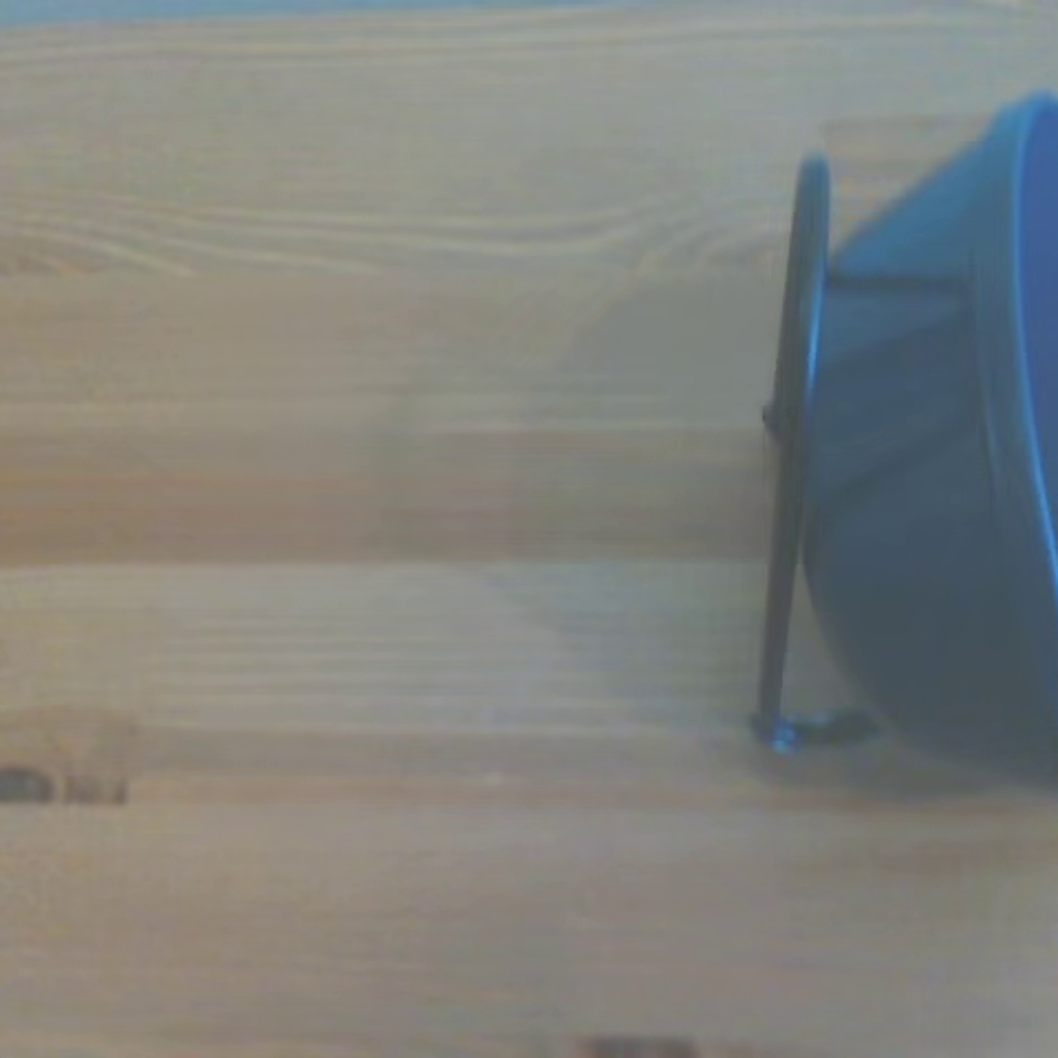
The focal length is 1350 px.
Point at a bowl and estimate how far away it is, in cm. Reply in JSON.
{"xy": [999, 463], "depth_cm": 19.8}
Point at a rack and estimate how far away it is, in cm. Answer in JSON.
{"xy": [794, 452], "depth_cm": 22.2}
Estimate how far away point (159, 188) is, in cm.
36.9
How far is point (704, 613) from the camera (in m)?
0.315
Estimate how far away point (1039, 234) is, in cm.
28.1
